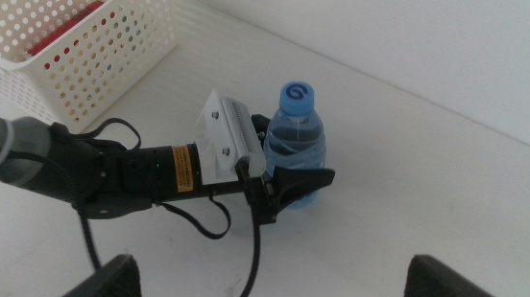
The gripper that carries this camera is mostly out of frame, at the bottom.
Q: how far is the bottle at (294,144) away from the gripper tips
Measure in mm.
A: 317mm
